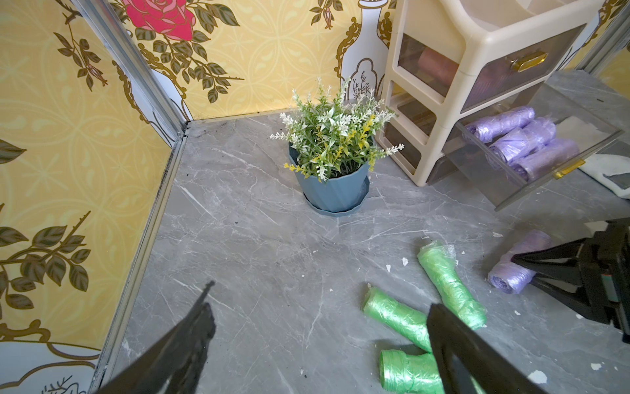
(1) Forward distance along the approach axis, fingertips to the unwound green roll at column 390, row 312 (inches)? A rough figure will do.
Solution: 5 inches
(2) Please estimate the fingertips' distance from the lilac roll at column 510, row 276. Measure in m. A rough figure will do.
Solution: 0.33 metres
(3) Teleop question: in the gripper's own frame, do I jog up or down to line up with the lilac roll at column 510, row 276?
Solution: Down
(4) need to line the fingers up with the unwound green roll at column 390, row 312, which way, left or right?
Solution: Right
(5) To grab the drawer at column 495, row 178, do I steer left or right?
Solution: Right
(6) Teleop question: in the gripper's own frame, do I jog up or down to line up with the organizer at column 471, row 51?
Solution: Up
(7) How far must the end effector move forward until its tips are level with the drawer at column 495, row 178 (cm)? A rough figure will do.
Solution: 21 centimetres
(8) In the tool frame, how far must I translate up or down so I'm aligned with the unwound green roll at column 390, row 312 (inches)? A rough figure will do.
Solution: 7 inches down
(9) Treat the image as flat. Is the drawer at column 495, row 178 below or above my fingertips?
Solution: Above
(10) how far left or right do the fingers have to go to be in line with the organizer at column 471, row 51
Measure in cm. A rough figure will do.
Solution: 17 centimetres to the right
